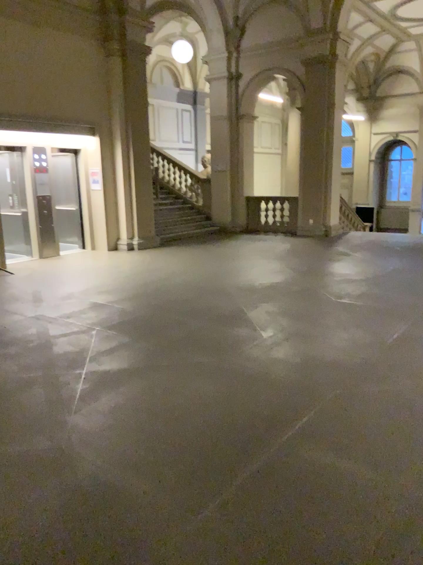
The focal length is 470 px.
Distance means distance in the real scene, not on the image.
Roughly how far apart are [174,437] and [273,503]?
31.7 inches

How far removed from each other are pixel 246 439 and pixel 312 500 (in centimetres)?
63

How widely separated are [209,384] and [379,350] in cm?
162

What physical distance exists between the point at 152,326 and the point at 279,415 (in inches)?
85.2

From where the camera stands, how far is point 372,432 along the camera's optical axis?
9.34ft

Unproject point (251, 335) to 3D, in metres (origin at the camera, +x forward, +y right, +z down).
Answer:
(4.62, 0.40, 0.58)

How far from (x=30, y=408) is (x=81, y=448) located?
69cm

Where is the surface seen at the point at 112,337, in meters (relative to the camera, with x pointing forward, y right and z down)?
(4.61, -0.96, 0.60)

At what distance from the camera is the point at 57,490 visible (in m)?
2.38

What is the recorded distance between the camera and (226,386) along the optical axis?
11.6 ft

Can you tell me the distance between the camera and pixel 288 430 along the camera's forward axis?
2902 mm

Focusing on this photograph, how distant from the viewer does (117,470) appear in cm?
254

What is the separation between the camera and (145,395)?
3412 mm

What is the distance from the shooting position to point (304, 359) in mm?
4008

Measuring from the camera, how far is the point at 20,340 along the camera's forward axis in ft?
15.0

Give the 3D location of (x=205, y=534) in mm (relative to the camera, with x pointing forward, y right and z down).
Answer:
(2062, -25, 1128)

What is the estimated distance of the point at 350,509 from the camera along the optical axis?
86.3 inches

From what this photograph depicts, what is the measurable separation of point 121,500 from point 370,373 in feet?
7.34
